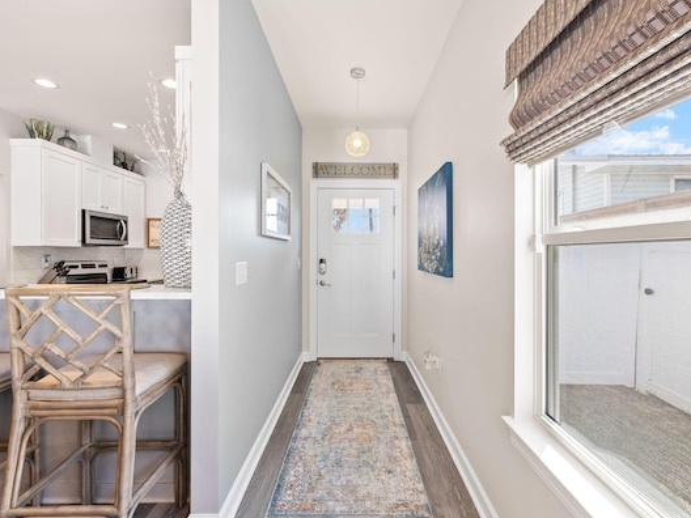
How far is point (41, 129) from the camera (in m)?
3.46
